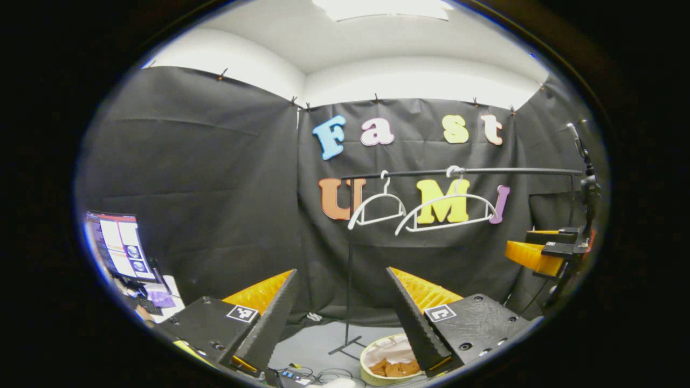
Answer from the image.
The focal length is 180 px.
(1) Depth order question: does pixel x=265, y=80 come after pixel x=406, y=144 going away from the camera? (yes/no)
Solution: Yes
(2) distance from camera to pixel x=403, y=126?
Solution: 959 millimeters
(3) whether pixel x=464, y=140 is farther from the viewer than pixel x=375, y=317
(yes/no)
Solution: No
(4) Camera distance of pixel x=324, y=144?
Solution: 1086 millimeters
